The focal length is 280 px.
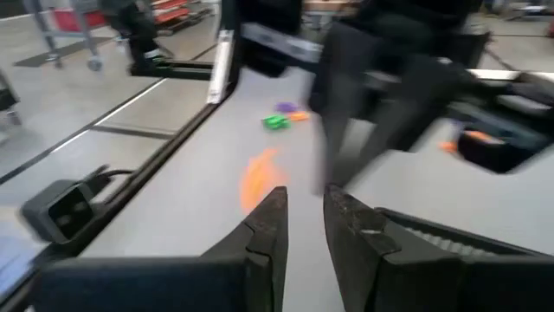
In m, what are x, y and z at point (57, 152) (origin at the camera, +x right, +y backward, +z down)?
(-1.492, -1.902, -0.010)

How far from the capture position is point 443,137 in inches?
16.15

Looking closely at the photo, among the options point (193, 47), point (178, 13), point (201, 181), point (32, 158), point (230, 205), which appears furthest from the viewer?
point (178, 13)

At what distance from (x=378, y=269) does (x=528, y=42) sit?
4736 millimetres

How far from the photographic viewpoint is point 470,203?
0.302m

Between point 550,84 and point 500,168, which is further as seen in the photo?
point 500,168

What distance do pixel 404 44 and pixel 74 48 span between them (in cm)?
447.0

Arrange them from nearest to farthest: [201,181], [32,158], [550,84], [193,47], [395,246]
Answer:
[395,246] → [550,84] → [201,181] → [32,158] → [193,47]

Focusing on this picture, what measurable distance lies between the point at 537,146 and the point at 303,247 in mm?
186

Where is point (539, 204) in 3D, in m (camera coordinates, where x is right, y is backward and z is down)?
(0.282, -0.298, 0.054)

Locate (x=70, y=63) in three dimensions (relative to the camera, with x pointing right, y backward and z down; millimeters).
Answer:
(-2557, -3465, -1129)

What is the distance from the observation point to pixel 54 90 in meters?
2.793

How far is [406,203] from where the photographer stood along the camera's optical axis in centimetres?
30.6

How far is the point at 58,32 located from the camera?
10.330 ft

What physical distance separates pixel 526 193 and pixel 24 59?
15.369 feet

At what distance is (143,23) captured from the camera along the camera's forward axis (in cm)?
59.3

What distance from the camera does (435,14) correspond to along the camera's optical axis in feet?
0.449

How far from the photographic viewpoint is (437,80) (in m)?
0.124

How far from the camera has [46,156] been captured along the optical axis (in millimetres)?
1876

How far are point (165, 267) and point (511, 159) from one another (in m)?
0.193

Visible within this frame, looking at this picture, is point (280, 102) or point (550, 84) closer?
point (550, 84)

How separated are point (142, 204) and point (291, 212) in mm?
167

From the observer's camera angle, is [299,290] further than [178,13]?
No
